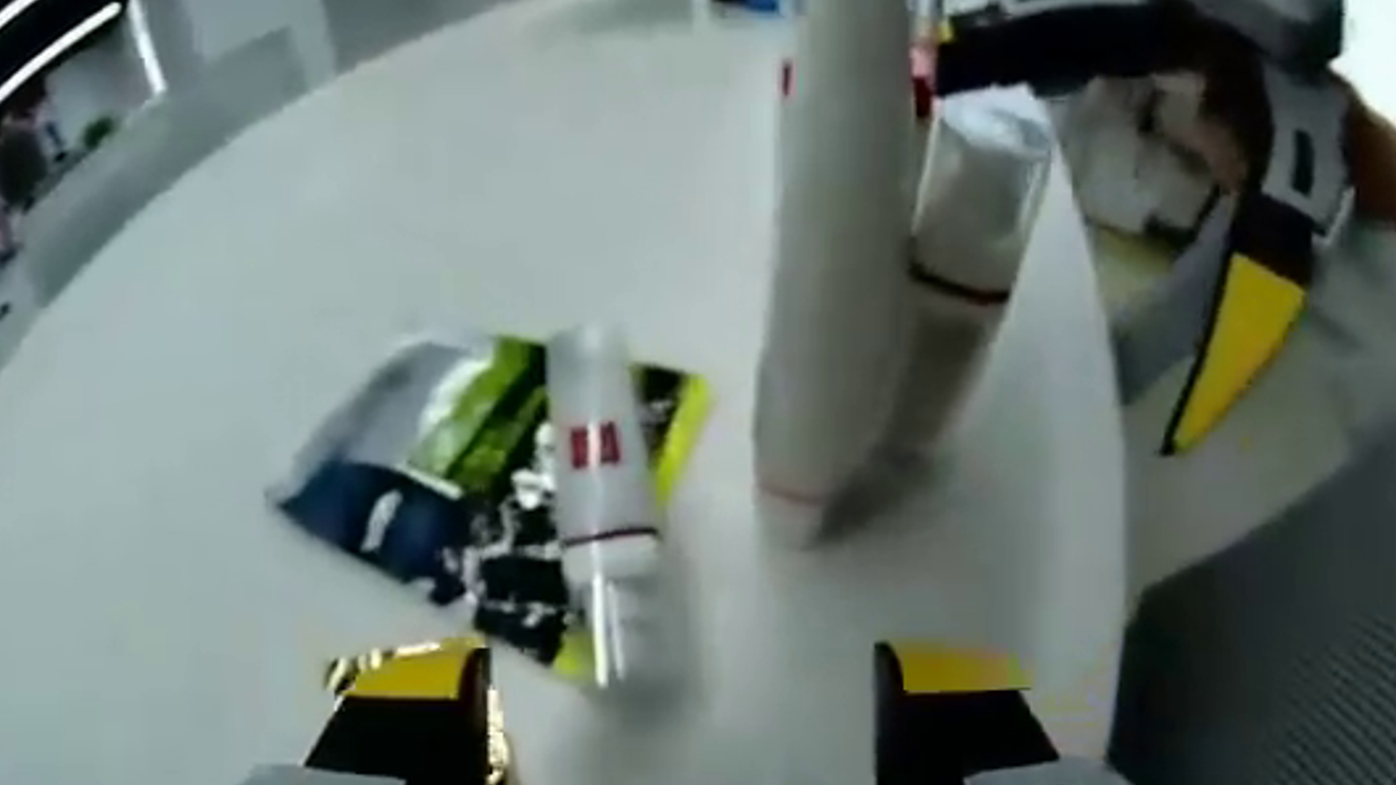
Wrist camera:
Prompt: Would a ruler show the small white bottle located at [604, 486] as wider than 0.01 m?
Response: yes

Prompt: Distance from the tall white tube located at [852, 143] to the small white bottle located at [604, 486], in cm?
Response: Estimated: 11.3 cm.

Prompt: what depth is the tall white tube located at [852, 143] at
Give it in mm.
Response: It's about 67 mm away.

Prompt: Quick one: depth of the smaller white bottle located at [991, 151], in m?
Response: 0.099 m.

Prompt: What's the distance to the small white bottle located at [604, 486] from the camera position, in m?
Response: Approximately 0.155 m.

